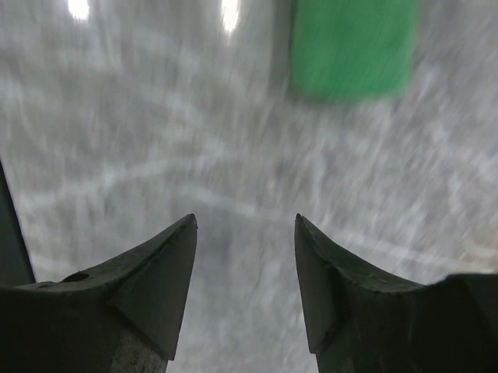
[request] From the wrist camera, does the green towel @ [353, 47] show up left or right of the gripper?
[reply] right
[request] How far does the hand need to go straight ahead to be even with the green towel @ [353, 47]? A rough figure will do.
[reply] about 7 centimeters
